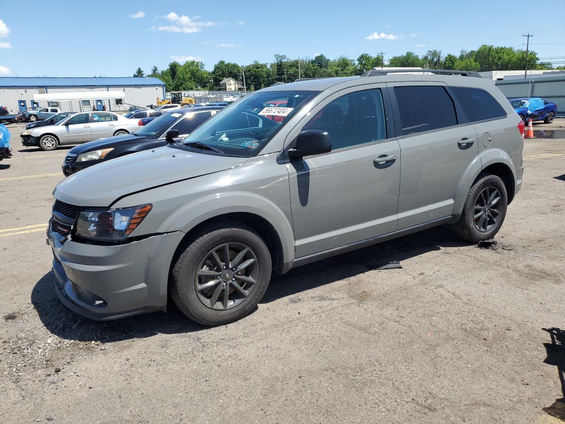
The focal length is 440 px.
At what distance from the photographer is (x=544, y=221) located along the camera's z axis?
6.07 meters

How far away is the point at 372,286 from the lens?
4.15m

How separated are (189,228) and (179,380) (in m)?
1.02

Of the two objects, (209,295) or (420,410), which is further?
(209,295)

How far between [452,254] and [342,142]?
2.03 metres

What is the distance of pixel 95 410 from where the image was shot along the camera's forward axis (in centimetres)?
256

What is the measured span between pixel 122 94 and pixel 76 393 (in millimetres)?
58055

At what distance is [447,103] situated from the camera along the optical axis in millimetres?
4719

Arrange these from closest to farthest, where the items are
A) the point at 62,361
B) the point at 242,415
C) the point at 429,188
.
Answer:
the point at 242,415, the point at 62,361, the point at 429,188

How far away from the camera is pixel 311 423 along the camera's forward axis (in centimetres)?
241

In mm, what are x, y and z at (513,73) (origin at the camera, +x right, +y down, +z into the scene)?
(39958, -23898, 76562)

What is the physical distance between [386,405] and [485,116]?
3664mm

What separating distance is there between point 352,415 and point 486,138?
11.8ft

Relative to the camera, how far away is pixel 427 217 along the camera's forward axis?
4.53 metres

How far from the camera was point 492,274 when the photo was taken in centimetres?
434

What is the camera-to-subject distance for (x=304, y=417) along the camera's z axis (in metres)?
2.45

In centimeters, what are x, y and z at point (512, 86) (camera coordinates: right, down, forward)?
(1847, -1010, 3553)

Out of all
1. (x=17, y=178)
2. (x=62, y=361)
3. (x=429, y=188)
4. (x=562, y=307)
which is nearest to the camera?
(x=62, y=361)

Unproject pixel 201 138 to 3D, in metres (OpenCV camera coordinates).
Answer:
(-0.79, -0.71, 4.29)

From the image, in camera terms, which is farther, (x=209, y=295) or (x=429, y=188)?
(x=429, y=188)

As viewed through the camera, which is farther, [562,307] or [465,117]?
[465,117]

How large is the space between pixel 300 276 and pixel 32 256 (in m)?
3.21

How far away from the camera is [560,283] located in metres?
4.11
